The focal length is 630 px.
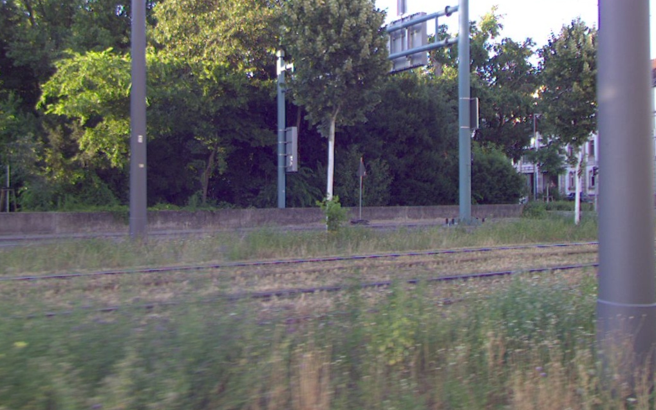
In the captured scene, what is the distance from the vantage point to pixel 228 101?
29139 mm

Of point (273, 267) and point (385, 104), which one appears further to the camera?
point (385, 104)

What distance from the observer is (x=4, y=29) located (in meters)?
38.9

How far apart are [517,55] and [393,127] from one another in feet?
95.4

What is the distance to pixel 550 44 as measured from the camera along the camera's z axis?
21.6m

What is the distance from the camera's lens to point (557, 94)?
22.1 m

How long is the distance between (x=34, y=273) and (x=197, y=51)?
22.5 metres

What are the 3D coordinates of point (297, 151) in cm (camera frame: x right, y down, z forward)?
(-170, -282, 3456)

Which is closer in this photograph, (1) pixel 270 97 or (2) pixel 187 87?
(2) pixel 187 87

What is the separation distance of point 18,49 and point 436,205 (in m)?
26.3

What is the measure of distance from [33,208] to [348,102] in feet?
42.0

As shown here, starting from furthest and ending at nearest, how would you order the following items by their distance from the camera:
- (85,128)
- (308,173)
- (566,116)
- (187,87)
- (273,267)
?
(308,173), (187,87), (85,128), (566,116), (273,267)

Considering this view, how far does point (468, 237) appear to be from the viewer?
50.5ft

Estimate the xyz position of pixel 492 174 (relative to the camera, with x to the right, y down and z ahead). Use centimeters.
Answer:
(918, -167, 3631)

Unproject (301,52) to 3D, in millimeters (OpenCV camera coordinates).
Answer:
(-669, -3688, 15749)

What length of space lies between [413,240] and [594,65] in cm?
1070

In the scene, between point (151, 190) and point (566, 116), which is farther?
point (151, 190)

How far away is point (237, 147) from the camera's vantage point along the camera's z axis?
31973 millimetres

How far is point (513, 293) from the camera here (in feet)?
17.4

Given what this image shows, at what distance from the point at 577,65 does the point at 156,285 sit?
1833 cm

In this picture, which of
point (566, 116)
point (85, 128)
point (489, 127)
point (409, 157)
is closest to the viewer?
point (566, 116)

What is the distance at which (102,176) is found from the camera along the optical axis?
26.3 meters

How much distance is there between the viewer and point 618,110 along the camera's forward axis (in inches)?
159
